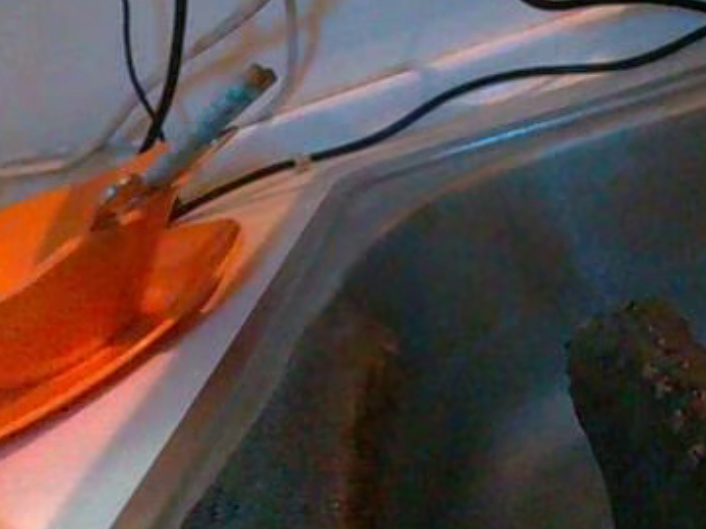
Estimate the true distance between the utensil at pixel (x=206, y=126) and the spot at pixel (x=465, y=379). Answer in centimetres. 19.0 cm.
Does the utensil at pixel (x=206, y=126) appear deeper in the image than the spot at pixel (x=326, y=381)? Yes.
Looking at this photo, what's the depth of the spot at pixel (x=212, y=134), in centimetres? 35.2 cm.
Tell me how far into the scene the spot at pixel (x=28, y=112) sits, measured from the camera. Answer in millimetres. 599 mm.
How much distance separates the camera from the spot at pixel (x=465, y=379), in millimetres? 425 mm.
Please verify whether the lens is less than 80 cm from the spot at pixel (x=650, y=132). Yes.
